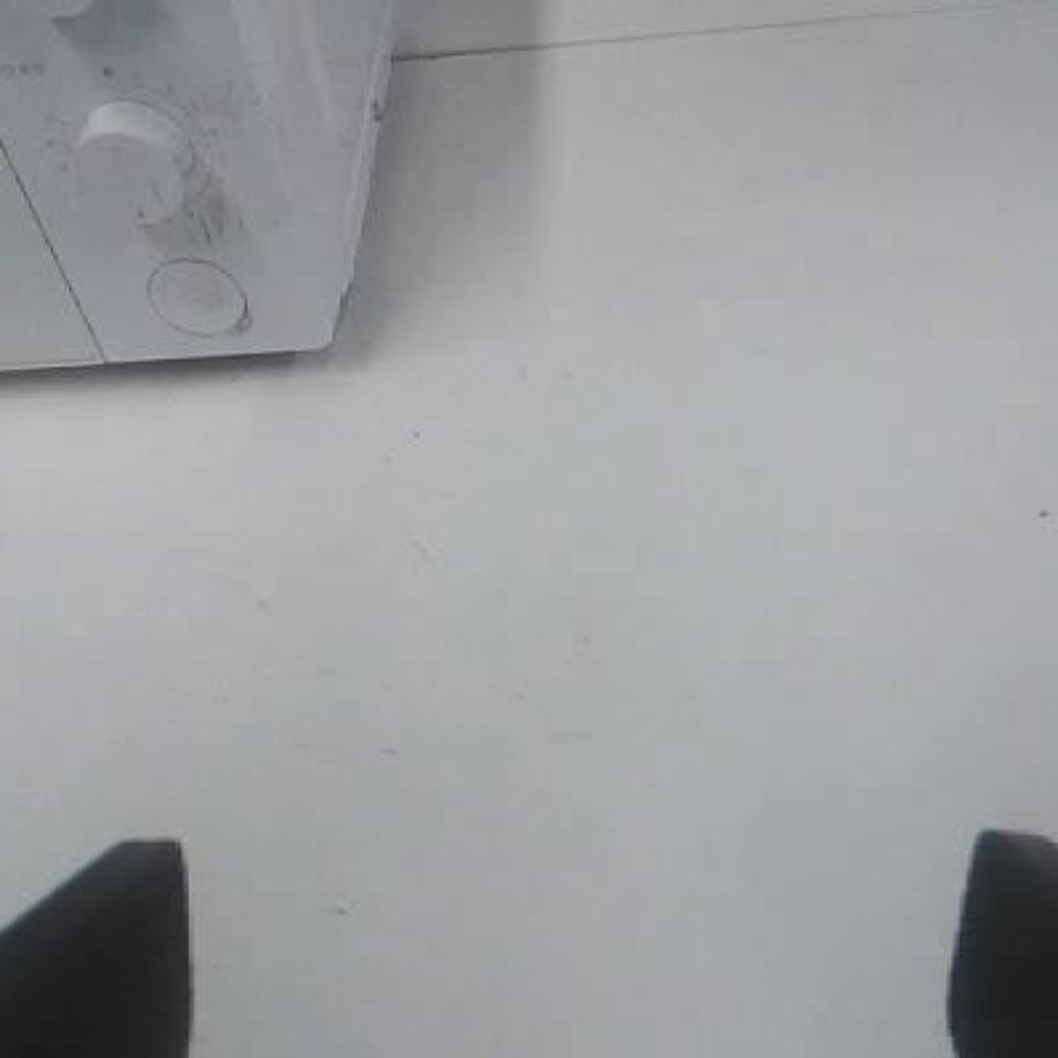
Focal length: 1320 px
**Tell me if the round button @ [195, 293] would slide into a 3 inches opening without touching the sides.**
yes

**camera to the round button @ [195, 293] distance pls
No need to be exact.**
The round button @ [195, 293] sits about 20 inches away.

